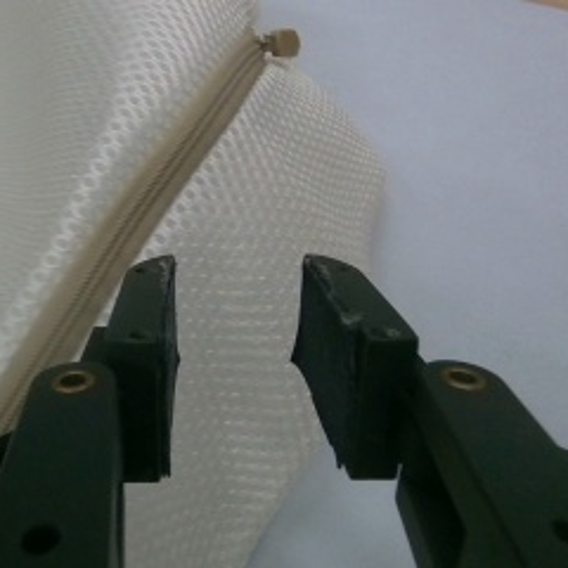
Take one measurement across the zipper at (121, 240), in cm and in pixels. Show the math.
True size ≈ 1.4 cm
Endpoints: (101, 225), (139, 253)
Apparent size = √((139 - 101)² + (253 - 225)²) = 47 px
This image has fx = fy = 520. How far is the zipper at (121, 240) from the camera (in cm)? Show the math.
Distance from the camera = focal length × true size / apparent size = 520 × 1.4 / 47 = 15.5 cm
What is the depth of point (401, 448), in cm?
7.7
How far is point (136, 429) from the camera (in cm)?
7.6
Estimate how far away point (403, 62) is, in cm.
26.6
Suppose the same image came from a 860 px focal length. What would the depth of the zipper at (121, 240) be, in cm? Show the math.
Distance from the camera = focal length × true size / apparent size = 860 × 1.4 / 47 = 25.6 cm
